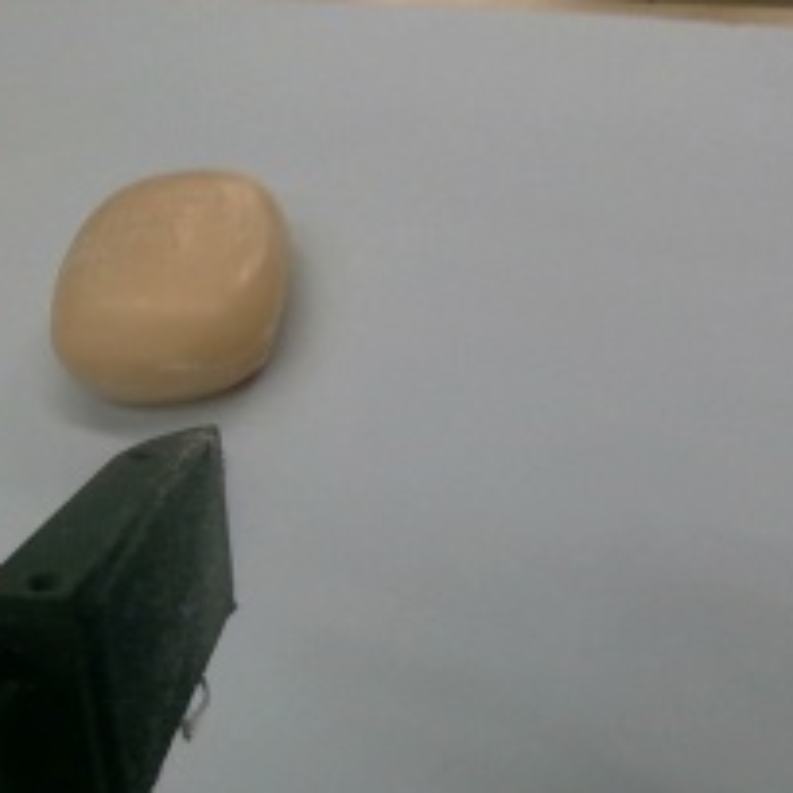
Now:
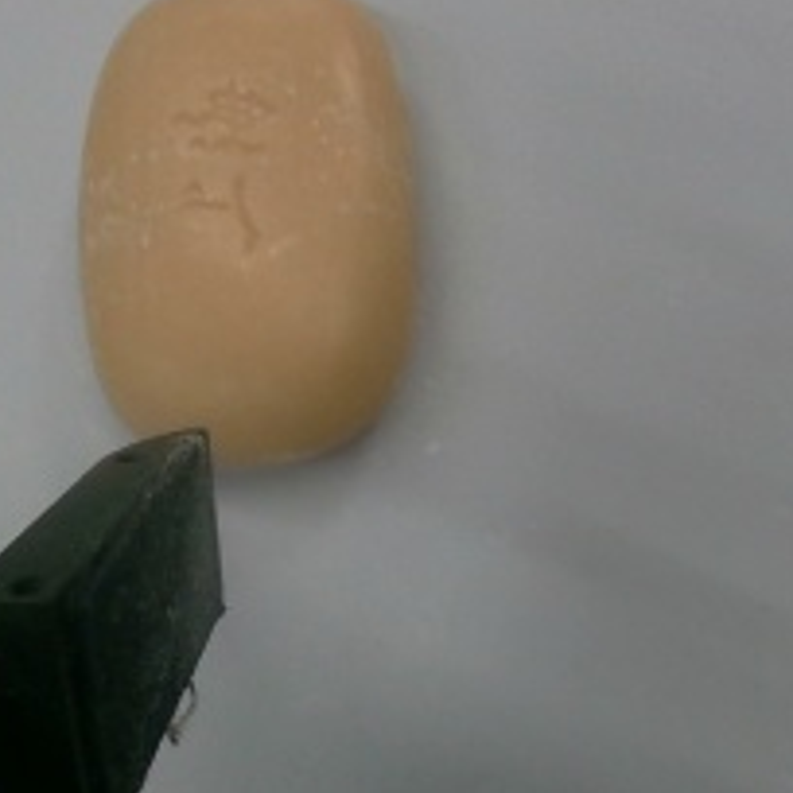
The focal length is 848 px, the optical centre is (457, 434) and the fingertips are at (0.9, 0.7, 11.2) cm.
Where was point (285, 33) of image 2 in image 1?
[214, 183]
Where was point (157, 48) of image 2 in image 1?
[126, 198]
